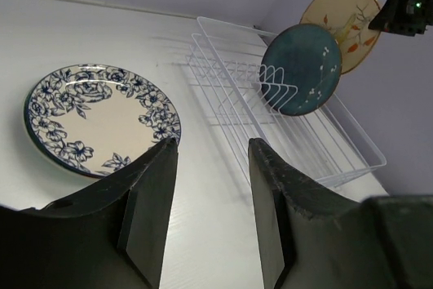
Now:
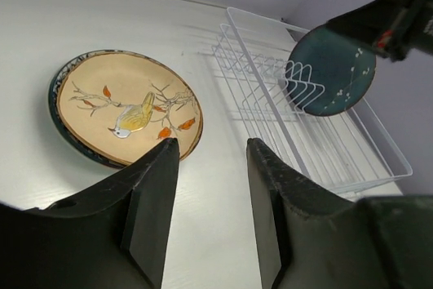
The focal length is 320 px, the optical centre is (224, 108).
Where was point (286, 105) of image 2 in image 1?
[262, 108]
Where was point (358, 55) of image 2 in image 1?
[325, 53]
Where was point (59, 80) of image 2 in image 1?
[33, 97]
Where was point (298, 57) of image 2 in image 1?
[270, 61]
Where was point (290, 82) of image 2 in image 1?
[264, 85]
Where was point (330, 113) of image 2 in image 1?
[305, 112]
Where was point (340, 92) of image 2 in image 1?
[312, 91]
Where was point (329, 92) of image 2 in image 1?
[301, 92]
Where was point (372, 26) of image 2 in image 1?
moved
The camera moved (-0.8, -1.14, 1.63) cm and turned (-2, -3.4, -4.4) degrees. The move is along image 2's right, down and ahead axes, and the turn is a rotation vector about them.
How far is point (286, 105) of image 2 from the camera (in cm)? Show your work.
Same point in image 1: (262, 108)
Lens distortion: small
Corrected for the turn = (262, 108) rotated by (2, 3.4, 4.4) degrees = (282, 100)
Shift in y = 100 − 105 = -5 px, too small to triangulate
Estimated depth ≈ 73.5 cm
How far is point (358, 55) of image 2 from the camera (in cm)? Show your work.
Same point in image 1: (325, 53)
Lens distortion: small
Corrected for the turn = (325, 53) rotated by (2, 3.4, 4.4) degrees = (352, 49)
Shift in x = 352 − 358 = -6 px, too small to triangulate
Estimated depth ≈ 64.1 cm
